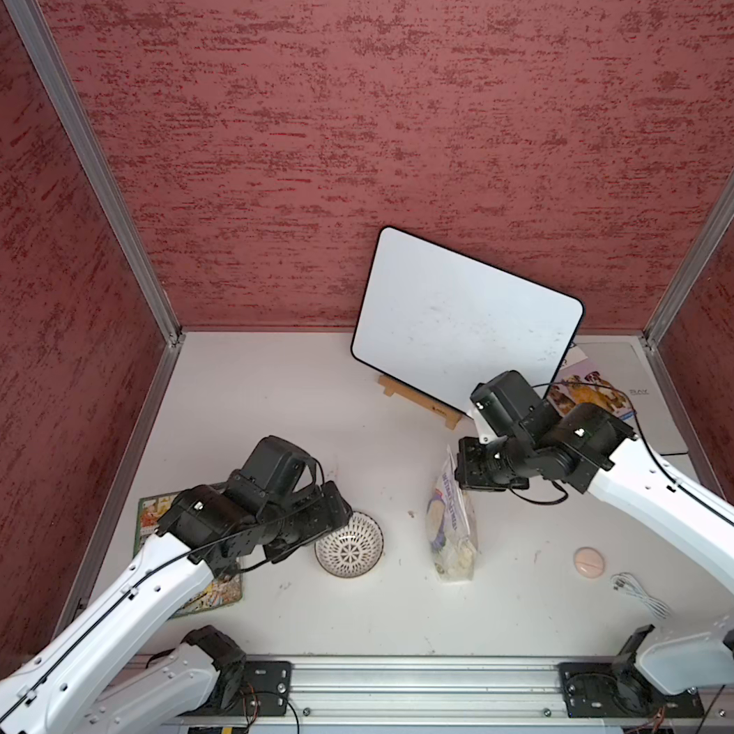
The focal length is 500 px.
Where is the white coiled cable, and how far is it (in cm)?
(628, 583), 84.3 cm
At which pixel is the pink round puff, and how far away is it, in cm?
(589, 562), 86.5 cm
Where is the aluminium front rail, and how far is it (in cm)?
(373, 679), 77.4 cm
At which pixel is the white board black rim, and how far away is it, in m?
(445, 323), 0.977 m
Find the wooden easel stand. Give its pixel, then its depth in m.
(392, 387), 1.073 m
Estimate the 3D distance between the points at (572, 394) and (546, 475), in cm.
60.9
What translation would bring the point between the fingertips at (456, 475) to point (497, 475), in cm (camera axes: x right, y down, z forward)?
3.5, -2.3, -12.1
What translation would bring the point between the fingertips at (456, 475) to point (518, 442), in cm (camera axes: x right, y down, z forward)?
5.1, -7.0, -16.2
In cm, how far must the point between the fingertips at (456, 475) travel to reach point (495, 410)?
20.6
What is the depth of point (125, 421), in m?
1.083
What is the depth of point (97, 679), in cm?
42.4
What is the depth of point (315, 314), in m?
1.244
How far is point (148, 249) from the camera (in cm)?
109.8
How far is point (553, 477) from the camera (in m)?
0.526
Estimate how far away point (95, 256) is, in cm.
95.8
